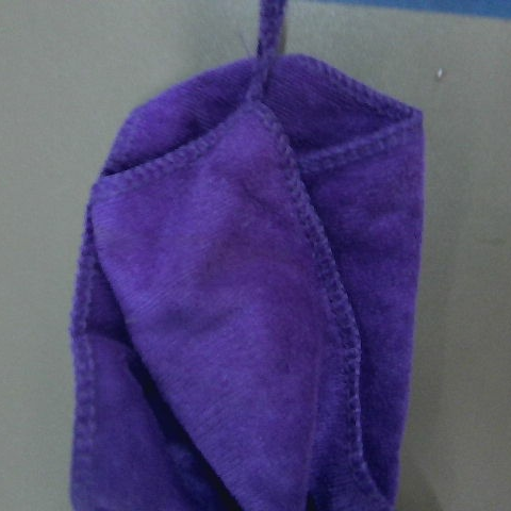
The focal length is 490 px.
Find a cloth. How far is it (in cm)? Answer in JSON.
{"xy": [242, 316], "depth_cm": 14.2}
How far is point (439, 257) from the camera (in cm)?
16.8
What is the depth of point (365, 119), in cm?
16.1
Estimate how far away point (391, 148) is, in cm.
15.6
